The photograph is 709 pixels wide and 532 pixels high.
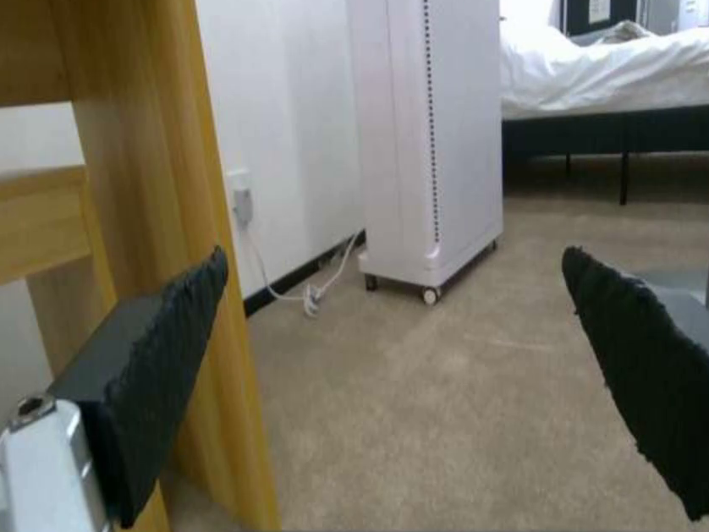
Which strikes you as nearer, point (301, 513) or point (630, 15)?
point (301, 513)

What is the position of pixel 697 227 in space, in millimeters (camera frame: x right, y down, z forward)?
(1315, -110, 1522)

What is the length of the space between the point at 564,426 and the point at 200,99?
2.514 ft

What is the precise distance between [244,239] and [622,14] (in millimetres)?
4272

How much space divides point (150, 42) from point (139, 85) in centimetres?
6.2

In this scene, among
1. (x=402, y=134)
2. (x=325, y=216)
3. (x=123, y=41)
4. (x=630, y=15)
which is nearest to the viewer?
(x=123, y=41)

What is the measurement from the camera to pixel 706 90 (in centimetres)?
175.2

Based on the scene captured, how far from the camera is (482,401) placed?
883 mm

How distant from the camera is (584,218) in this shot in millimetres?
1786

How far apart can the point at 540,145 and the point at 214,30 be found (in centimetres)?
183.1

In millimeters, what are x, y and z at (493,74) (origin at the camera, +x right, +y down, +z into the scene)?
(468, -482, 1360)

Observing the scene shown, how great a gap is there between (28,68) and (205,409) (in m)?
0.501

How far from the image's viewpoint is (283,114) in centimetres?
151.3

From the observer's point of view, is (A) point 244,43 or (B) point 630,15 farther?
(B) point 630,15

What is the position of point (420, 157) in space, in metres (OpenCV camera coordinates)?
(0.188, -0.232, 1.170)

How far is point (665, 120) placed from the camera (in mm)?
1916

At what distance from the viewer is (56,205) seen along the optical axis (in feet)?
1.809

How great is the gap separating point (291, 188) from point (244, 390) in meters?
1.022

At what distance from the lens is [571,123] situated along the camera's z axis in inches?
86.13

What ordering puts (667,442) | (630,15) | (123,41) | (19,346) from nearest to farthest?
1. (667,442)
2. (123,41)
3. (19,346)
4. (630,15)

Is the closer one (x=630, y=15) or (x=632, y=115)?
(x=632, y=115)

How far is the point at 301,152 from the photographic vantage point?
5.254ft

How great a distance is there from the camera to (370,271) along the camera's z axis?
1444mm
